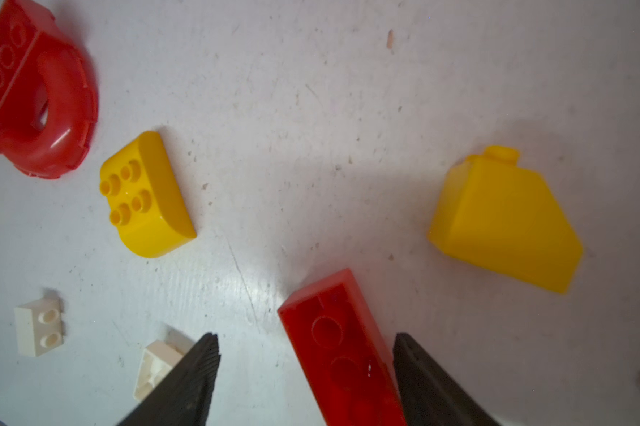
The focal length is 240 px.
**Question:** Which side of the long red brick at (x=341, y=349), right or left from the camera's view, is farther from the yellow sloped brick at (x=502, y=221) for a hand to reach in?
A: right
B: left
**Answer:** B

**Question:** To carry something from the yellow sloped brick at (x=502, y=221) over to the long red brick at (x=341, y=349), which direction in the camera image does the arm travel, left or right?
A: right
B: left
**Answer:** B

